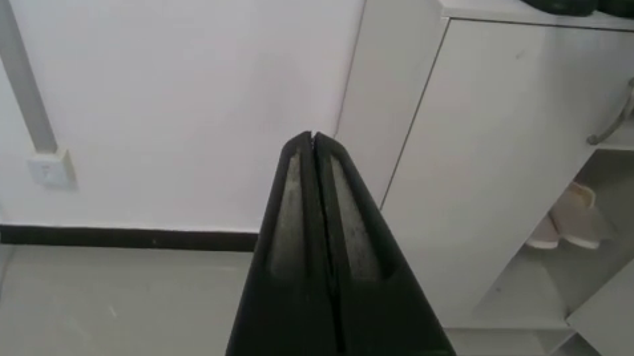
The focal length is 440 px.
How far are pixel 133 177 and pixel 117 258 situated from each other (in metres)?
0.200

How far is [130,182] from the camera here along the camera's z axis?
720mm

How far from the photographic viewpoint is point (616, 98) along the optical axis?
42.7 cm

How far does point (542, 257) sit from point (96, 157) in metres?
0.808

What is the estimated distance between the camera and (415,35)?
387mm

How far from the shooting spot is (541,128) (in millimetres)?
439

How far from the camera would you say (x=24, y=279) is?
2.467 feet

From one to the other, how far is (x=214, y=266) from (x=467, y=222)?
0.503 m

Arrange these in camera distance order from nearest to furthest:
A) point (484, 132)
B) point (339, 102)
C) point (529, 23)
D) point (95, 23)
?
point (529, 23)
point (484, 132)
point (95, 23)
point (339, 102)

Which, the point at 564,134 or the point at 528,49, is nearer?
the point at 528,49

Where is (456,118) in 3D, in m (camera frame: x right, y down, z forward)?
(0.128, -0.055, 0.411)

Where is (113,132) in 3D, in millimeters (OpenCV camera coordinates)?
(-321, -72, 648)

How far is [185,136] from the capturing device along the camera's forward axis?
67.0cm

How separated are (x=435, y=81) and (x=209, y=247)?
60.7cm

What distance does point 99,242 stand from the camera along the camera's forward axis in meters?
0.800

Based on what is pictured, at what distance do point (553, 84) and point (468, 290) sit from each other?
0.355 m

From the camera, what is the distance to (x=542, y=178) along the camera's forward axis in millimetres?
494

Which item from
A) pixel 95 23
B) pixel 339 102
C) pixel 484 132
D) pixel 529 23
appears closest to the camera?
pixel 529 23

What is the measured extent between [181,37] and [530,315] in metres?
0.722

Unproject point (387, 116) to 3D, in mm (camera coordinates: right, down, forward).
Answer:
(72, -65, 461)

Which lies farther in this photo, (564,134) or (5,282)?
(5,282)

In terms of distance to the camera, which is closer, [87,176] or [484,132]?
[484,132]

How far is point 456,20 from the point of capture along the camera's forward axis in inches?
13.40
